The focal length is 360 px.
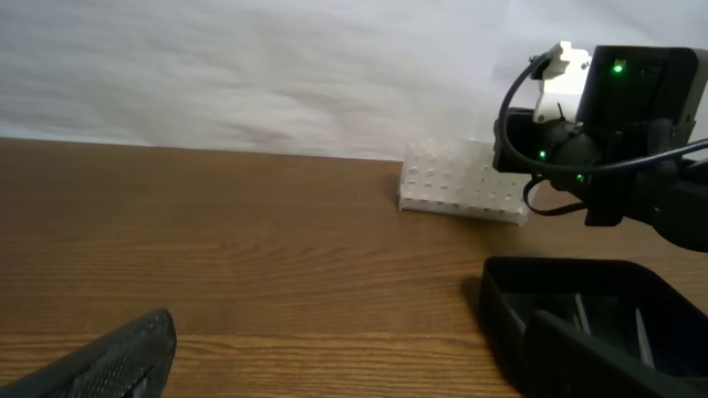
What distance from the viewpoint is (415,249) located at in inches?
16.83

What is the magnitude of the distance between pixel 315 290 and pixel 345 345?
69 millimetres

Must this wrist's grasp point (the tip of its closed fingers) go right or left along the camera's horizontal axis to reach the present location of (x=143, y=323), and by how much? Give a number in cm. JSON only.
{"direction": "left", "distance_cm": 4.9}

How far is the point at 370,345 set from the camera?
11.99 inches

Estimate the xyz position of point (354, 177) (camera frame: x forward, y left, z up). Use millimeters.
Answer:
(583, -14, 36)

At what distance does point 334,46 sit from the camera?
549 mm

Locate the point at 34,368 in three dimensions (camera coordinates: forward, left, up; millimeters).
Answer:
(259, 227, -123)

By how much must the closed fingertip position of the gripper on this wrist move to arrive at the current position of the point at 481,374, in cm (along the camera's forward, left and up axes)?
(19.3, -11.0, -10.6)

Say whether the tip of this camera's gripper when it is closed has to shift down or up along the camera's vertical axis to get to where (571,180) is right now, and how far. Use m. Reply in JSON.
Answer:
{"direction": "up", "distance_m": 0.053}

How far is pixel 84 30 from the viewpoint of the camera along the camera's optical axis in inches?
20.36

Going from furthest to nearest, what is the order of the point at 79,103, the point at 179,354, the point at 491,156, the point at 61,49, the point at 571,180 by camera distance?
1. the point at 79,103
2. the point at 61,49
3. the point at 491,156
4. the point at 571,180
5. the point at 179,354

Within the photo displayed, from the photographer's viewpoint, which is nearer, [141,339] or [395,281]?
[141,339]

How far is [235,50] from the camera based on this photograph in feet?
1.78

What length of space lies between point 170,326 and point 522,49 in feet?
2.09

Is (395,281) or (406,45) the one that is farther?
(406,45)

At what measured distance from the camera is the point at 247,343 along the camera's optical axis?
0.30 metres

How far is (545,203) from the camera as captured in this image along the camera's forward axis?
560mm

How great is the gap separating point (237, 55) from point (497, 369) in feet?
1.73

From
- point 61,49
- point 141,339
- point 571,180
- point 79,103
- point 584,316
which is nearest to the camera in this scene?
point 141,339

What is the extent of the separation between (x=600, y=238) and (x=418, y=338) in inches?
13.37

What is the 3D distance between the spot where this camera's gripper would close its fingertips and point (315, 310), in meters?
0.25

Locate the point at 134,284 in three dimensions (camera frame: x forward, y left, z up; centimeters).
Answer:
(34.0, 20.2, -8.1)

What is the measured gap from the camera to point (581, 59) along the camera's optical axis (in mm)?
339

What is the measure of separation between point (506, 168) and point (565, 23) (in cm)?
33.3

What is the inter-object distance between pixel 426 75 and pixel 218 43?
1.070 ft

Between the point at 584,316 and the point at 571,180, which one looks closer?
the point at 571,180

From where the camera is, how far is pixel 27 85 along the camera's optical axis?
0.55 m
